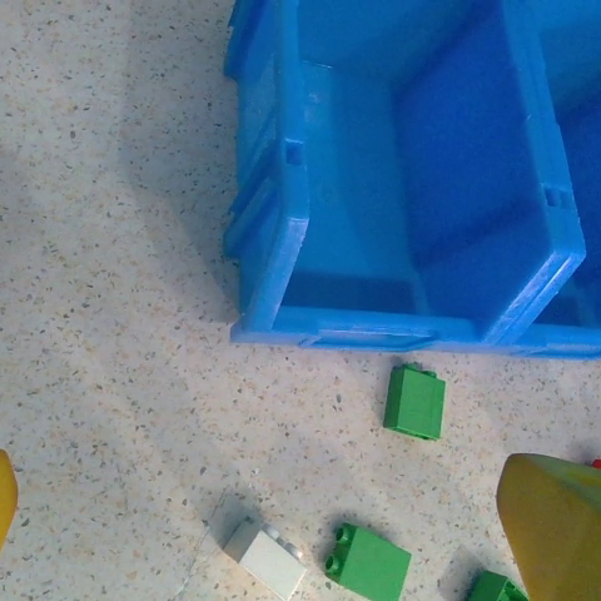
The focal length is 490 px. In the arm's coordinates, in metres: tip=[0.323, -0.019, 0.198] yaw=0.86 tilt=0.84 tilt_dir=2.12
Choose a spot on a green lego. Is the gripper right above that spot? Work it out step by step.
Green lego: pixel (366, 562)
Going straight down, the gripper lands at: (145, 466)
Error right in the image ≈ 0.122 m
Error up in the image ≈ -0.050 m
Image right, in the arm's axes = (cos(yaw), sin(yaw)) = (cos(0.86), sin(0.86)) = (0.652, 0.758)
Image up, in the arm's axes = (-sin(yaw), cos(yaw)) = (-0.758, 0.652)
Move = error right × image right + error up × image up = 0.122 × (0.652, 0.758) + (-0.050) × (-0.758, 0.652) = (0.117, 0.060) m
Goal = tip + move = (0.323, -0.019) + (0.117, 0.060) = (0.440, 0.041) m
Length of the move = √(0.117² + 0.060²) = 0.131 m
Lined up (within 0.02 m)? 0.131 ≥ 0.02, so no
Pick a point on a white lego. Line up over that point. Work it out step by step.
White lego: pixel (257, 547)
Going straight down, the gripper lands at: (145, 466)
Error right in the image ≈ 0.053 m
Error up in the image ≈ -0.037 m
Image right, in the arm's axes = (cos(yaw), sin(yaw)) = (cos(0.86), sin(0.86)) = (0.652, 0.758)
Image up, in the arm's axes = (-sin(yaw), cos(yaw)) = (-0.758, 0.652)
Move = error right × image right + error up × image up = 0.053 × (0.652, 0.758) + (-0.037) × (-0.758, 0.652) = (0.063, 0.016) m
Goal = tip + move = (0.323, -0.019) + (0.063, 0.016) = (0.386, -0.003) m
Length of the move = √(0.063² + 0.016²) = 0.065 m
Already lined up (within 0.02 m)? 0.065 ≥ 0.02, so no
